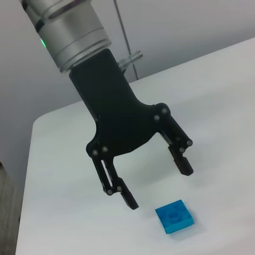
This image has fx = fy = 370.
<question>Determine whether the blue block at (174, 218) is wider than 72 mm. Reply YES or NO.</question>
<answer>NO</answer>
<question>camera to the blue block at (174, 218) distance pls
Measure in millimeters. Use a full sentence.</question>
<answer>From the viewpoint of this photo, the blue block at (174, 218) is 390 mm away.</answer>
